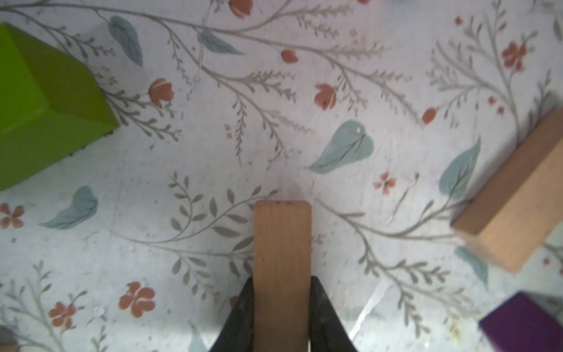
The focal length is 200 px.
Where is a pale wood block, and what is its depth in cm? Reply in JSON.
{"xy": [282, 219], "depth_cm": 8.4}
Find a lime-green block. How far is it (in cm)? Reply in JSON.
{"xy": [55, 113], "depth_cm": 6.6}
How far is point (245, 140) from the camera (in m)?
0.095
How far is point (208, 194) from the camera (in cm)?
9.6
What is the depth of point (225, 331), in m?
0.064
